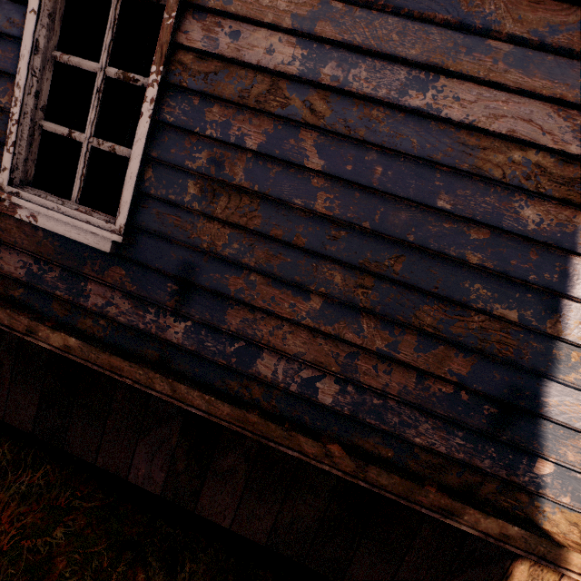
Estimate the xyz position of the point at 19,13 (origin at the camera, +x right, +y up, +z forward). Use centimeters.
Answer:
(-168, 172, 180)

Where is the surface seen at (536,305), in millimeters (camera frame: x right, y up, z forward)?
(1294, -79, 1525)

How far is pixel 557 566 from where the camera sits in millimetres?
1559

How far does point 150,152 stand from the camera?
5.76 ft

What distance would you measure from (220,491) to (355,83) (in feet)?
8.96

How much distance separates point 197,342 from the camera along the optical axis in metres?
1.86

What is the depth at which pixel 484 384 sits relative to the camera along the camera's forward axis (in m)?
1.61

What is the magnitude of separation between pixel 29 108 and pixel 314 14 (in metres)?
1.85

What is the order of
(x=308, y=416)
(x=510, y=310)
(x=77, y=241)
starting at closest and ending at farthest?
(x=510, y=310) → (x=308, y=416) → (x=77, y=241)

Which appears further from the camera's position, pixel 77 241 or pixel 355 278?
pixel 77 241

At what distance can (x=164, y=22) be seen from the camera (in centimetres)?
162

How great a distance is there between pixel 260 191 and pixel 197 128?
1.73 ft

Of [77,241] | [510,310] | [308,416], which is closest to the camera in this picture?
[510,310]

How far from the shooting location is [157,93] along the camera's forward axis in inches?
66.1

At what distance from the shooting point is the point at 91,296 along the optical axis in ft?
6.38

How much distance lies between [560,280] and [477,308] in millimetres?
416

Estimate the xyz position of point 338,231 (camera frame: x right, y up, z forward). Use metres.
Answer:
(0.27, 0.33, 1.65)

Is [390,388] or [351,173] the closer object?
[351,173]

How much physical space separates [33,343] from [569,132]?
3.60 metres

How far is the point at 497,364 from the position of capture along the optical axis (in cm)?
160

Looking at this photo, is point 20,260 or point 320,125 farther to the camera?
point 20,260

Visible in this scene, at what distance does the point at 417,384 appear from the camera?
1.67m

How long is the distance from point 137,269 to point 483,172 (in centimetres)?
207
